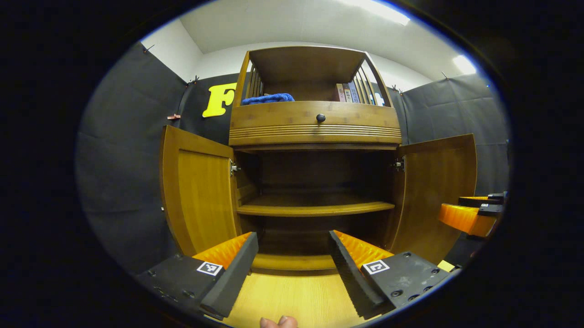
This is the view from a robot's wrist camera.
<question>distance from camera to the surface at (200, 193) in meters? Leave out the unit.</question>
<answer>0.24</answer>
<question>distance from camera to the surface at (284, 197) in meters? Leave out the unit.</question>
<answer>0.62</answer>
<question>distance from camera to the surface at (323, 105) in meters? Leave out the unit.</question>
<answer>0.40</answer>
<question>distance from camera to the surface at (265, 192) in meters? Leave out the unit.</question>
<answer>0.75</answer>
